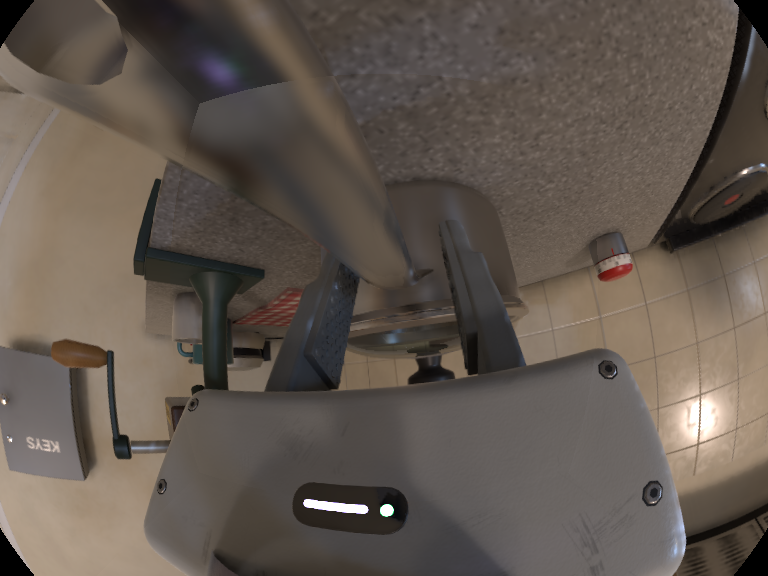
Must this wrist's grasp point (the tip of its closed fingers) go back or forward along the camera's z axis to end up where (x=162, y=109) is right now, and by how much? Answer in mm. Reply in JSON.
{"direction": "back", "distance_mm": 128}

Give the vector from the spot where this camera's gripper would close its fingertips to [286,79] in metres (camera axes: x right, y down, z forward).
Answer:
(-0.016, 0.006, -0.124)

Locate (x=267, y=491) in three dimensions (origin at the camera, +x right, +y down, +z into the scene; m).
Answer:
(-0.021, 0.036, 0.036)

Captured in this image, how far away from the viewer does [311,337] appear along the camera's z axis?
0.277 ft

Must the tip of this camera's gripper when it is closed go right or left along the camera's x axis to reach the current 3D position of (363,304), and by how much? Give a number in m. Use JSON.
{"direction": "left", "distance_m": 0.020}

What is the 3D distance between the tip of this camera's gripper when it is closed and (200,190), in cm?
13.9

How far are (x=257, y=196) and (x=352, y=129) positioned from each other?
0.061 feet

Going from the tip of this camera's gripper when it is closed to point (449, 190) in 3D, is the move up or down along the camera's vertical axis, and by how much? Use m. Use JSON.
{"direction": "up", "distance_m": 0.041}

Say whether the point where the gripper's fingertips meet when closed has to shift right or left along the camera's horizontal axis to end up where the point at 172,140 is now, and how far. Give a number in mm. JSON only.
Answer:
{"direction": "left", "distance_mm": 30}

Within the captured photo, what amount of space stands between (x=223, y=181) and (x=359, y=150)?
0.068 feet

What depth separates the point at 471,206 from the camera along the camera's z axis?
178mm

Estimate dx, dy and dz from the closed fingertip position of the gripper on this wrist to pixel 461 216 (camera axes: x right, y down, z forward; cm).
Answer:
(4.4, -2.2, 2.8)

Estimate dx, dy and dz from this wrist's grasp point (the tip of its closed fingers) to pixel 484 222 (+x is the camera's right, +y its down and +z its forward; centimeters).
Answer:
(6.4, -2.0, 3.6)

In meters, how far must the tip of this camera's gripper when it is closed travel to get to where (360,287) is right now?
0.043

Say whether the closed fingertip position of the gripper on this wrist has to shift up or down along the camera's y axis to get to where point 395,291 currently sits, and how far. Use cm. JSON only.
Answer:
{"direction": "down", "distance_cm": 2.8}

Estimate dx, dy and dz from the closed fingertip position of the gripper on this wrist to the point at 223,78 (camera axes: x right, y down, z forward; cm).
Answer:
(-2.1, 0.7, -12.8)

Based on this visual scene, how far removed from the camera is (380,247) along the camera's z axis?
7.3cm

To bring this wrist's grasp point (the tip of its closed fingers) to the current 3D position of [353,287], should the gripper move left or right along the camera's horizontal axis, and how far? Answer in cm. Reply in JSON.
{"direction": "left", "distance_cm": 2.2}

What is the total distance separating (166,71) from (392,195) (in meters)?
0.171

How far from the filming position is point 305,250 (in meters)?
0.269
